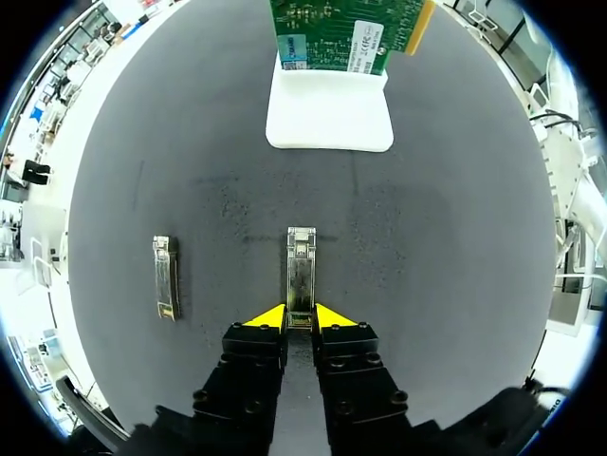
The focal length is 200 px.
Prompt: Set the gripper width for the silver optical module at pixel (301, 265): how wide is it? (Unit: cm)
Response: 1.5 cm

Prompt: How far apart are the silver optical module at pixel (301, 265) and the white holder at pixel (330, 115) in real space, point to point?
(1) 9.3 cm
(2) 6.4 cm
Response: 1

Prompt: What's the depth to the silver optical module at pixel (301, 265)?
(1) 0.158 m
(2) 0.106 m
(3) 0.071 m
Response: 2

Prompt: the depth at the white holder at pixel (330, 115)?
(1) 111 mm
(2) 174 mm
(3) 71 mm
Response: 1

